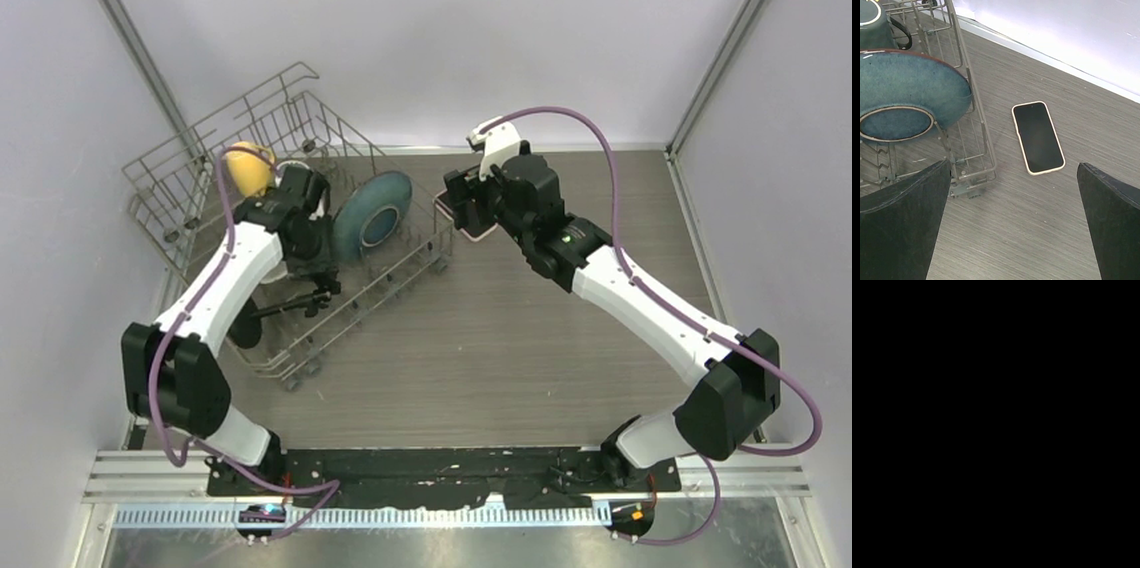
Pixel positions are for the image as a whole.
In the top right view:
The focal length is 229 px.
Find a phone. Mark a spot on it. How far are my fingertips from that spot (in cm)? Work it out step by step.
Where the fingertips would meet: at (1012, 167), depth: about 14.9 cm
Phone: at (1038, 138), depth: about 45.6 cm
Forward = object depth - fingertip depth = 45.6 - 14.9 = 30.7 cm
Right of the fingertips: about 4.5 cm
Down from the fingertips: about -2.0 cm
Total distance = sqrt(forward^2 + right^2 + down^2) = sqrt(30.7^2 + 4.5^2 + (-2.0)^2) = 31.1 cm
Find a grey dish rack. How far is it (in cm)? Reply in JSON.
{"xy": [976, 125], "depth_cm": 46.1}
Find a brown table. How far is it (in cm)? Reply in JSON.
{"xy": [1110, 134], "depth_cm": 48.3}
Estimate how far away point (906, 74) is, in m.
0.240
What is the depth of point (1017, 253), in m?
0.379
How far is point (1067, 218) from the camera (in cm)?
40.8
